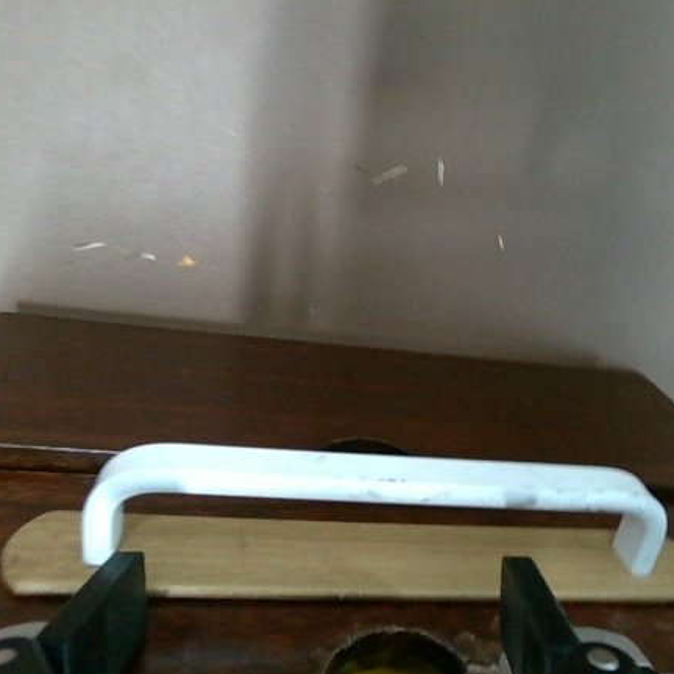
- Is the white handle located at column 150, row 468 further left than the gripper is?
- Yep.
- The white handle located at column 150, row 468: how far above or below the gripper axis, as the wrist camera sees it?
- Up by 32 mm.
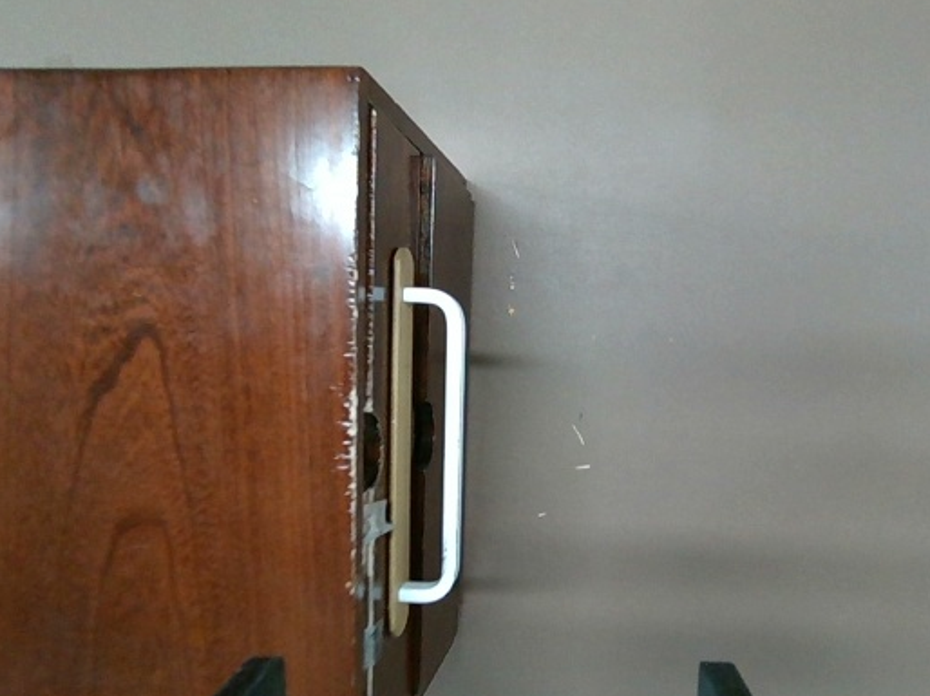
- Is the white handle located at column 417, row 590 further left than the gripper is?
- Yep.
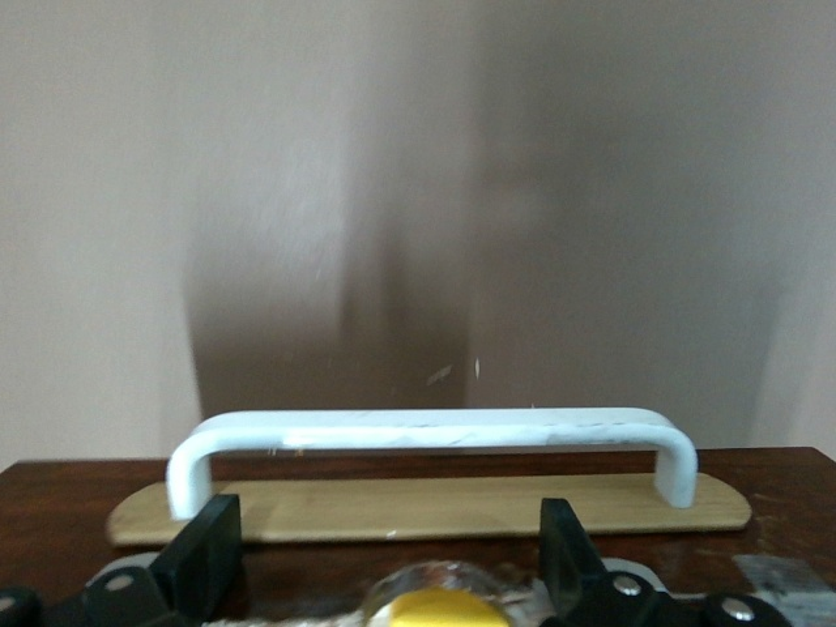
- Is the white handle located at column 596, row 427 further left than the gripper is?
- Nope.
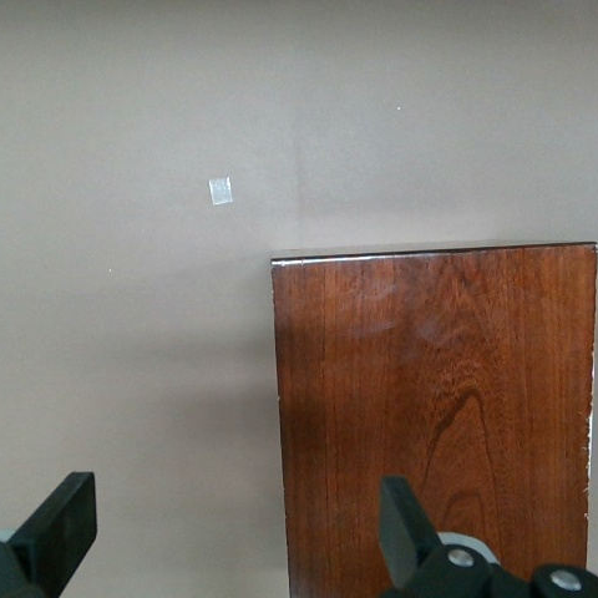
- Is the block located at column 435, row 364 further left than the gripper is?
- Nope.
